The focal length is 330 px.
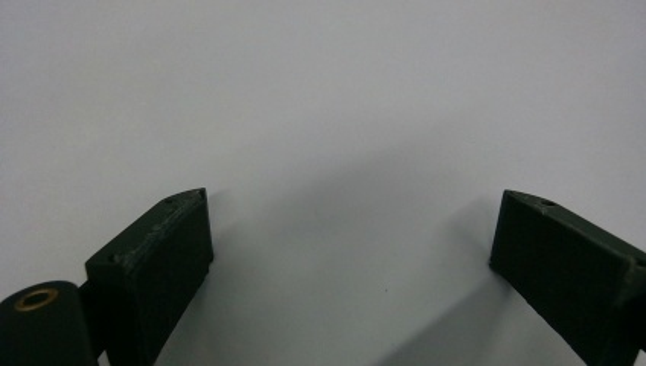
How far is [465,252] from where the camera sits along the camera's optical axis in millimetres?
107

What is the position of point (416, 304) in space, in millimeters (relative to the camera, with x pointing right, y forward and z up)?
(28, 100, -36)

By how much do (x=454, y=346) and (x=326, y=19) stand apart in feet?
0.492

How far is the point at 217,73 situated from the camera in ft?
0.477

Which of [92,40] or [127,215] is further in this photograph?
[92,40]

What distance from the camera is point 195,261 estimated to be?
84mm

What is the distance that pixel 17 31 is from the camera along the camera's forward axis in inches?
6.18

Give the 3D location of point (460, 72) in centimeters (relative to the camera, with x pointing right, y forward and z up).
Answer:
(6.1, 14.5, 4.9)

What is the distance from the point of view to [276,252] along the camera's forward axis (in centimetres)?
10.8

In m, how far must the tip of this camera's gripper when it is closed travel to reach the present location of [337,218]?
0.007

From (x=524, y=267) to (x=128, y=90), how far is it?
0.520ft

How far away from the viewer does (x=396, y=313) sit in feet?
0.324

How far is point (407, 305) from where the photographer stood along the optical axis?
9.9cm

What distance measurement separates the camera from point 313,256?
107 millimetres

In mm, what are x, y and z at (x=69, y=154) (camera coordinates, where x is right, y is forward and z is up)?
(-98, 127, 11)

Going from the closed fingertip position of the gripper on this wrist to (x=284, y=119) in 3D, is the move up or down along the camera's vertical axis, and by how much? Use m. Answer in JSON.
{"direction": "up", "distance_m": 0.033}

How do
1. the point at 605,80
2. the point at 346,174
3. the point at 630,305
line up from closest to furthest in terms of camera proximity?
the point at 630,305 → the point at 346,174 → the point at 605,80

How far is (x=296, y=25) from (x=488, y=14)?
9.6 cm

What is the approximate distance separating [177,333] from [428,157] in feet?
0.327

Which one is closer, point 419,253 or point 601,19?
point 419,253

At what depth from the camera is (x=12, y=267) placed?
0.105 meters

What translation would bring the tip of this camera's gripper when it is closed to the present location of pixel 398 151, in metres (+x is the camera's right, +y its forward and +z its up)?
(0.019, 0.012, 0.019)

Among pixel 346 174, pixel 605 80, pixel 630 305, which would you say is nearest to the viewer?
pixel 630 305

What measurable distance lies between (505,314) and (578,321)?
35mm

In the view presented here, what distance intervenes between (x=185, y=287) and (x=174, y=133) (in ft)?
0.243

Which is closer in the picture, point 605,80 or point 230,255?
point 230,255

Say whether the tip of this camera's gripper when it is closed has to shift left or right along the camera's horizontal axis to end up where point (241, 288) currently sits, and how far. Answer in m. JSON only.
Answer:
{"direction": "left", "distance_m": 0.035}
